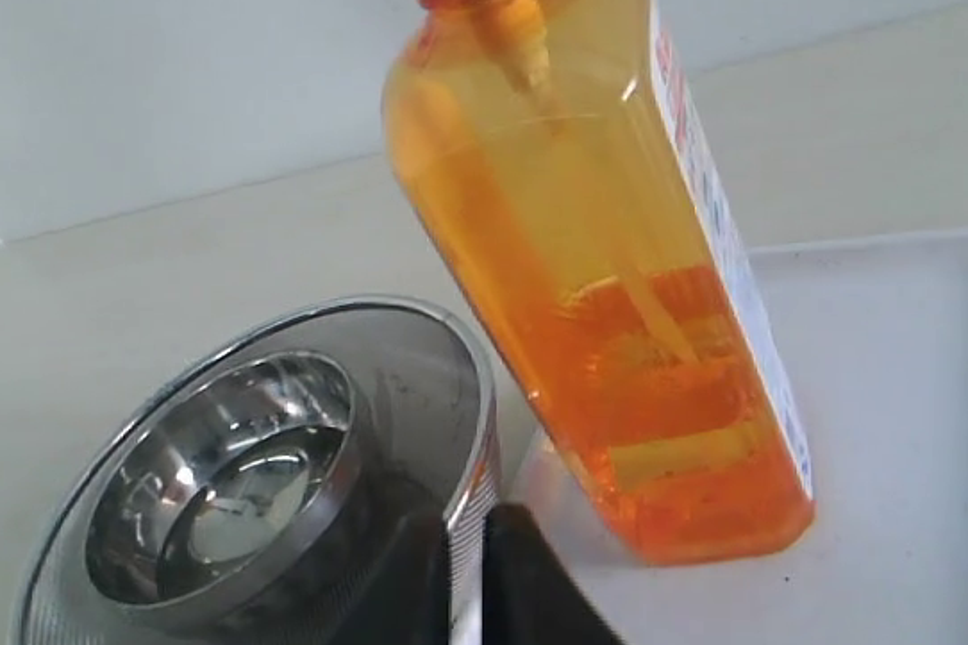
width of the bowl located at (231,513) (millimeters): 136
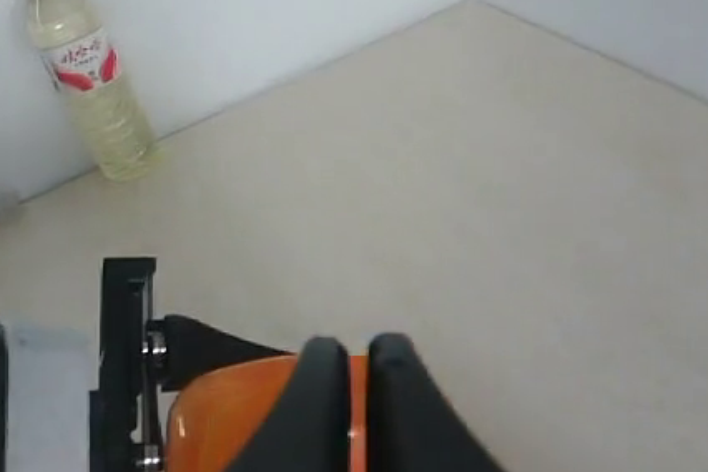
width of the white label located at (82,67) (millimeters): 58
